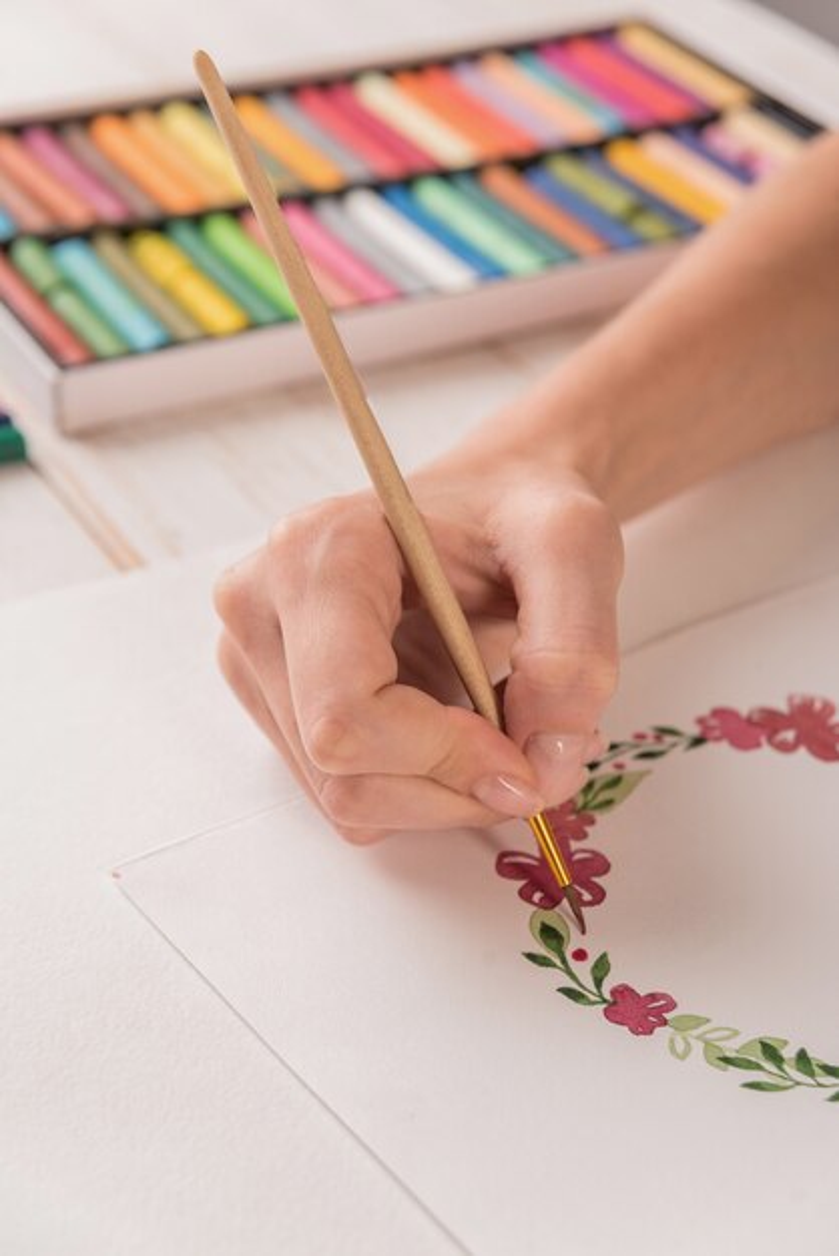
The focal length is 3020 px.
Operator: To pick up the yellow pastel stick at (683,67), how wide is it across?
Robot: 1.0 cm.
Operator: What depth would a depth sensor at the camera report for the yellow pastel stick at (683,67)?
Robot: 93.7 cm.
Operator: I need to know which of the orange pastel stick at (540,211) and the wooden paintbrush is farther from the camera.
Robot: The orange pastel stick.
